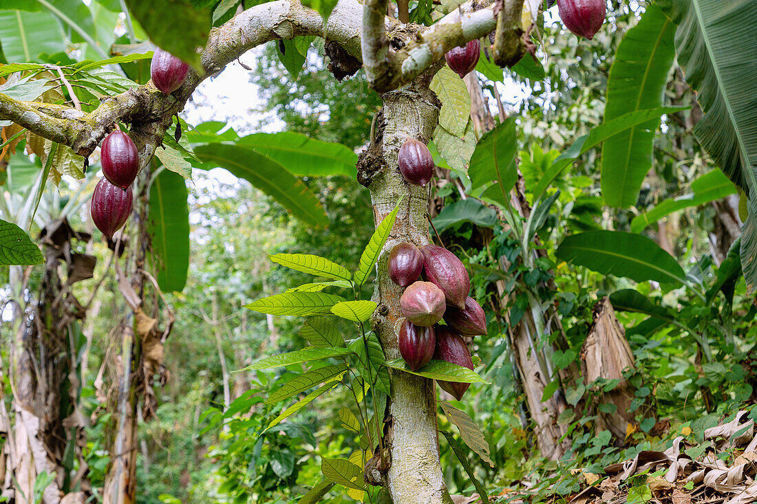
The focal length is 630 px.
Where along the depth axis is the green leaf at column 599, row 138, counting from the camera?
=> 2678 millimetres
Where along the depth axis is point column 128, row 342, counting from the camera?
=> 3574 millimetres
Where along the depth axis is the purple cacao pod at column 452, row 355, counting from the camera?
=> 1530 millimetres
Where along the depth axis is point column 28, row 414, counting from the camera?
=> 3347 millimetres
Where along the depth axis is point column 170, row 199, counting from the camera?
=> 3667 millimetres
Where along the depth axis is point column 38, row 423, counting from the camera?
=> 3368 millimetres
